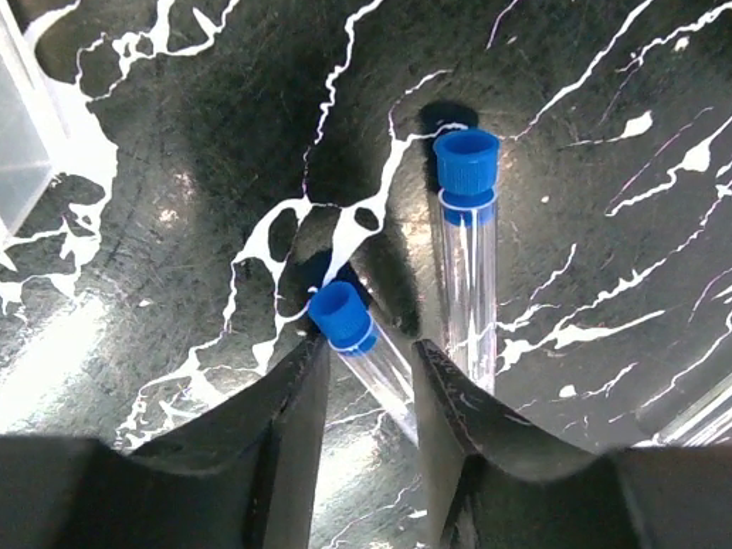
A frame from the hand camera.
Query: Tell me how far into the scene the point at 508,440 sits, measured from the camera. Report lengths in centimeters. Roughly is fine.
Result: 8 cm.
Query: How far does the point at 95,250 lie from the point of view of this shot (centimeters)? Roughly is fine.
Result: 12 cm.
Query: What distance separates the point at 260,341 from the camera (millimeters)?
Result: 146 mm.
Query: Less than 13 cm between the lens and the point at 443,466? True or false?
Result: True.
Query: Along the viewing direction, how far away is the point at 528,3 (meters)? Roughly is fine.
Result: 0.11 m.
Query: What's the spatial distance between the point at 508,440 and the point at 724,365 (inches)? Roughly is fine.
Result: 6 in.
